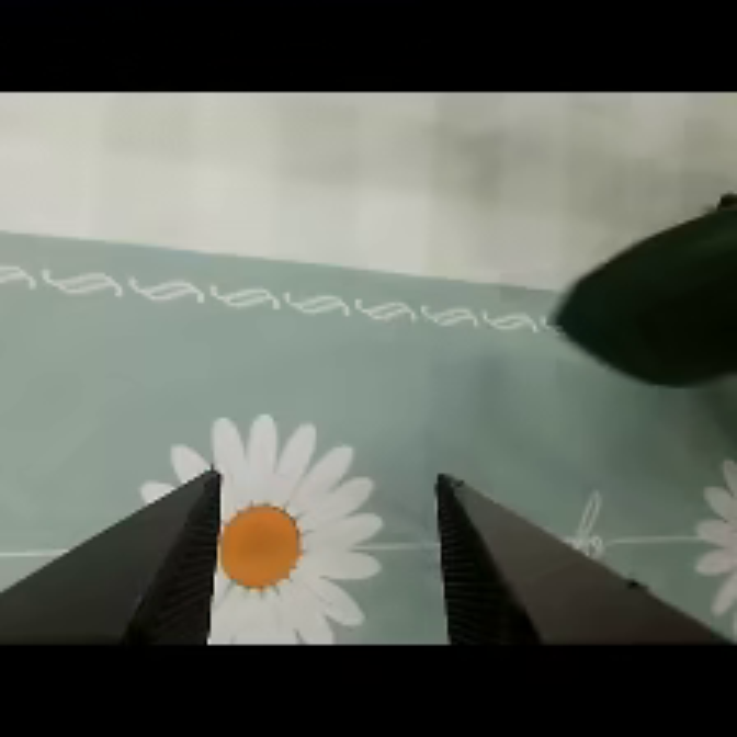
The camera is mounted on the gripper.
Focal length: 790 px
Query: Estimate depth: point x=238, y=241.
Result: I'd estimate 35.5 centimeters.
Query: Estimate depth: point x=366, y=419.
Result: I'd estimate 37.4 centimeters.
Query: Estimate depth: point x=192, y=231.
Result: I'd estimate 34.7 centimeters.
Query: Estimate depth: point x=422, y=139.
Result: I'd estimate 38.8 centimeters.
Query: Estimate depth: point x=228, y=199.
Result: I'd estimate 35.3 centimeters.
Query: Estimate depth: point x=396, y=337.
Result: I'd estimate 38.1 centimeters.
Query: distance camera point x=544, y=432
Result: That's 40.9 centimeters.
